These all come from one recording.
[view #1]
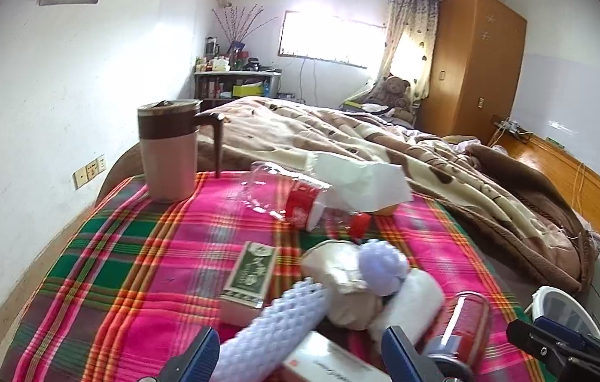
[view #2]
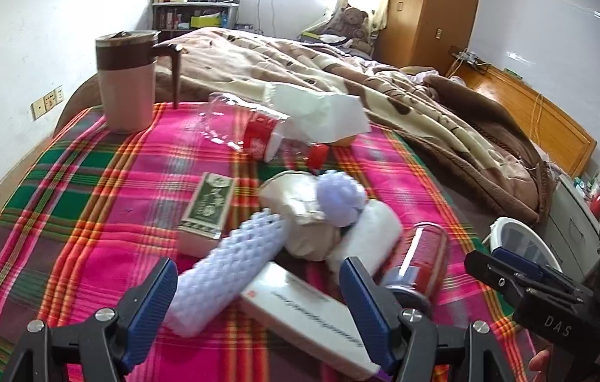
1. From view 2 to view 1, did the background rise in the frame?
no
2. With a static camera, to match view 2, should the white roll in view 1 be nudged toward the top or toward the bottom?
toward the top
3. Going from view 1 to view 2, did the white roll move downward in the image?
no
